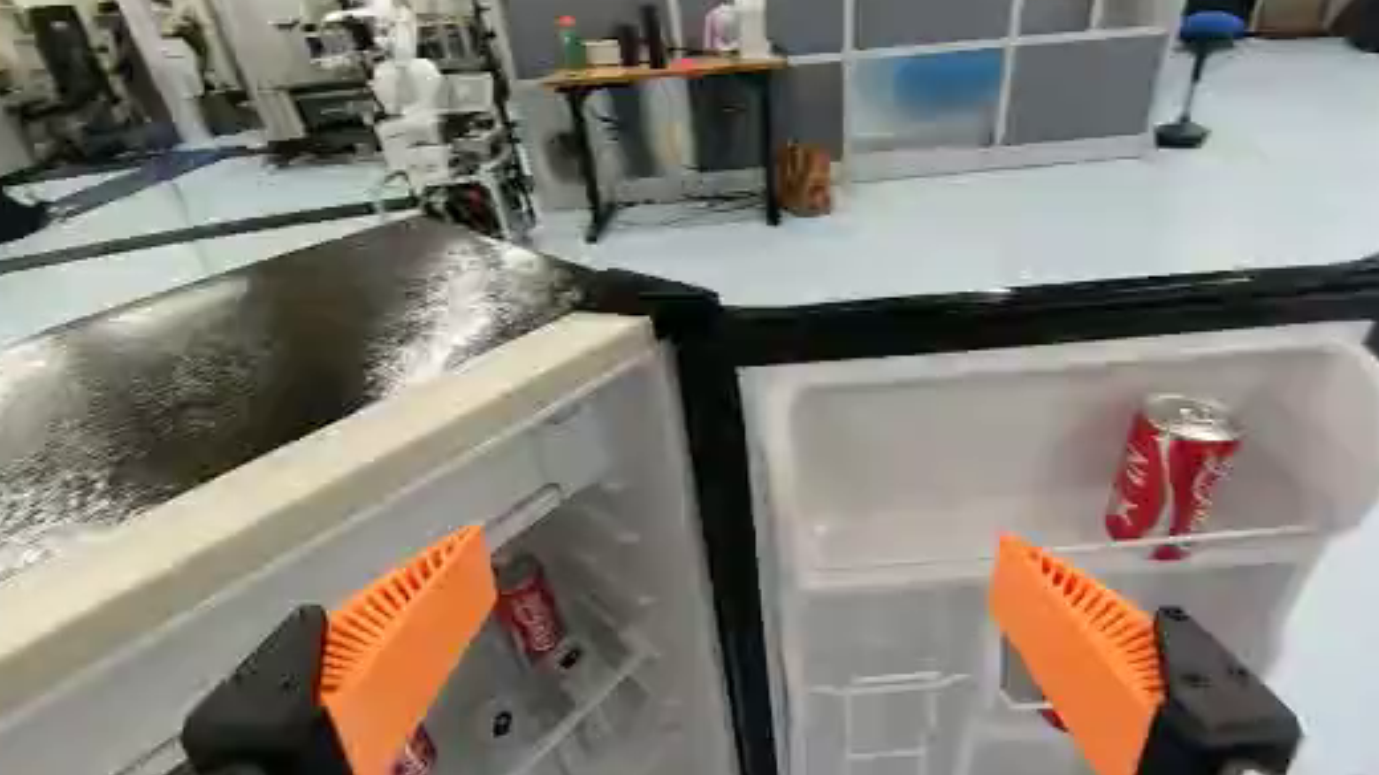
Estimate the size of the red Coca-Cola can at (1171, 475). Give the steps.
Actual size ~ 9.4 cm
Opposite edges: (1152, 535), (1197, 399)
Size in the image = sqrt((1197 - 1152)**2 + (535 - 399)**2) = 143 px
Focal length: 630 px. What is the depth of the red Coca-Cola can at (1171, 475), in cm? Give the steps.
Distance from the camera = focal length * actual size / size in the image = 630 * 9.4 / 143 = 41.4 cm
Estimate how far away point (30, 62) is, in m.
5.495
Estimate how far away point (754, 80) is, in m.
3.033
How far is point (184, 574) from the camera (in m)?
0.244
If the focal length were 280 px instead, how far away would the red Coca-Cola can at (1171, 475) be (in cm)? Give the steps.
Distance from the camera = focal length * actual size / size in the image = 280 * 9.4 / 143 = 18.4 cm
